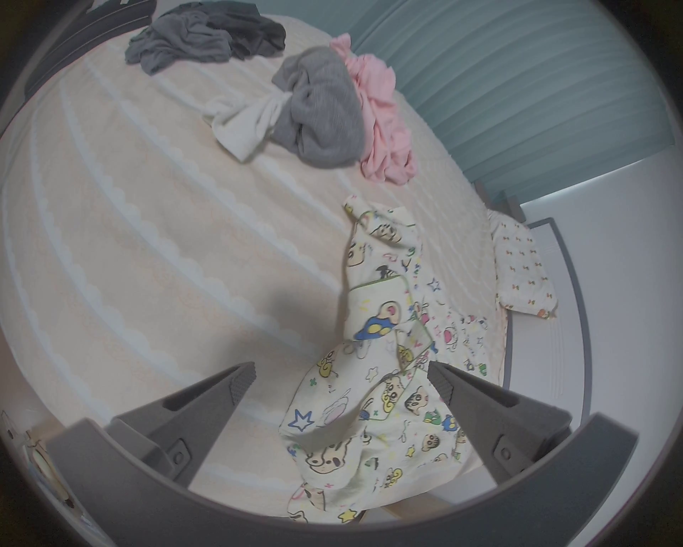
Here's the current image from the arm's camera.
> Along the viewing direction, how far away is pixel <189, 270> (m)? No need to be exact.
0.13m
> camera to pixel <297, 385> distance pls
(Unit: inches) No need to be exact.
6in
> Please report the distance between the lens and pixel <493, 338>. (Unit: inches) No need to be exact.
22in
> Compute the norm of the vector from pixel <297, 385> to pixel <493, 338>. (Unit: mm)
763mm
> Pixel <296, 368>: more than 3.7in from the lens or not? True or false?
true
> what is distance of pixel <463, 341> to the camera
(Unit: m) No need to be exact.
0.37m
